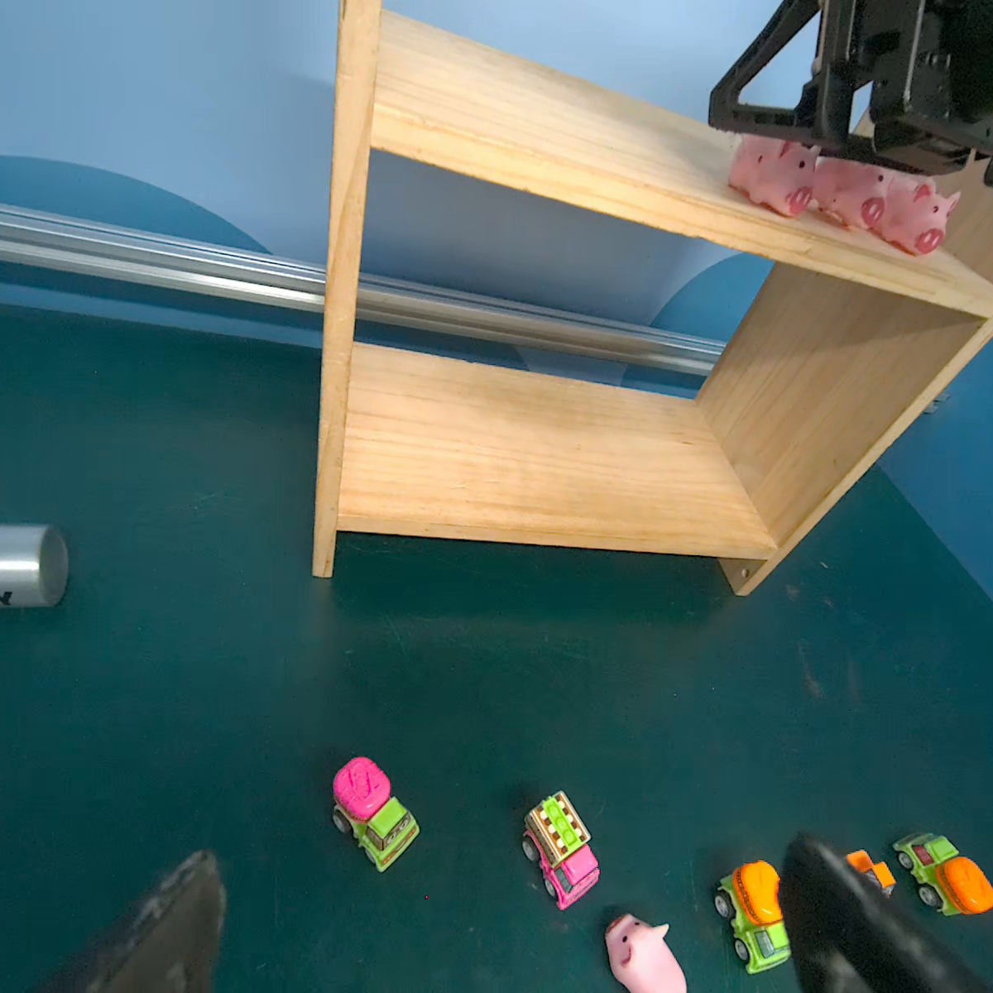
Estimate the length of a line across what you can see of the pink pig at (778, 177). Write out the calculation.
True span ≈ 4.0 cm
Opposite edges: (731, 169), (813, 183)
Span in the image = sqrt((813 - 731)^2 + (183 - 169)^2) = 83 px
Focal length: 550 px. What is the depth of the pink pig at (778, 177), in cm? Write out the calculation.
Distance = focal length * true span / span in the image = 550 * 4.0 / 83 = 26.5 cm
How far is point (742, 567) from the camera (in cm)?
51.8
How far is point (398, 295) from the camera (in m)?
0.51
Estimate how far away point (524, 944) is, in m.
0.30
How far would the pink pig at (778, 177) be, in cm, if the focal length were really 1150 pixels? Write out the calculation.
Distance = focal length * true span / span in the image = 1150 * 4.0 / 83 = 55.4 cm
